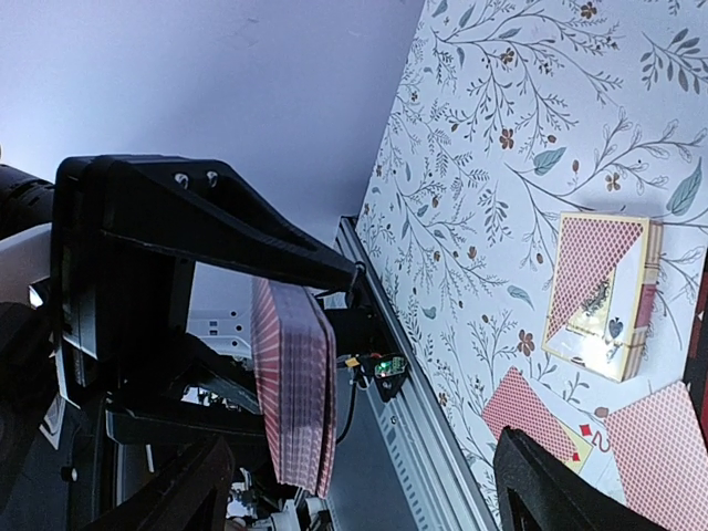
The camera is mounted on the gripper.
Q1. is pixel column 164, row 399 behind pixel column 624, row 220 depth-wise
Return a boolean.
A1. false

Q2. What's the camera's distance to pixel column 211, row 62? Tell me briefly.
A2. Close to 434 millimeters.

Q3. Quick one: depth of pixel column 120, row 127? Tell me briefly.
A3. Close to 447 millimeters.

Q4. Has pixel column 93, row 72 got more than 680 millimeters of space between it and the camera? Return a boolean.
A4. false

